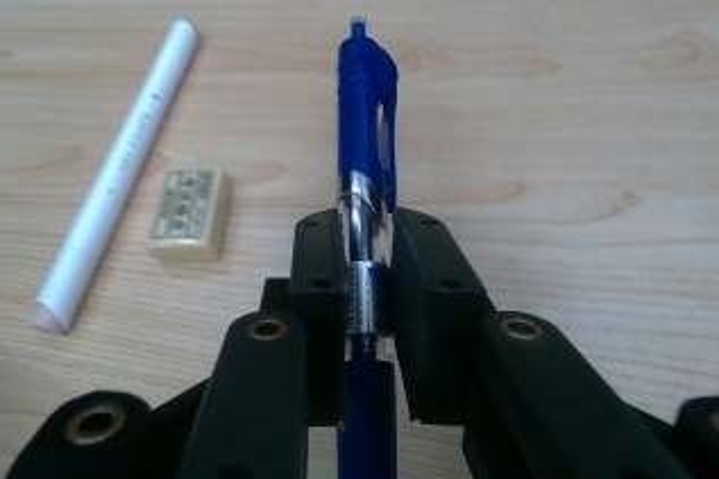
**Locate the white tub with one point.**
Not found.

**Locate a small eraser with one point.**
column 189, row 216

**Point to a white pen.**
column 119, row 169

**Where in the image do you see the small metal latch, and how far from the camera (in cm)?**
No small metal latch in this image.

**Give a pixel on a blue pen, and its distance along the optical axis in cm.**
column 366, row 173, 11.6 centimeters

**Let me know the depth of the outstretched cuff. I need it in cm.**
Can't see any outstretched cuff.

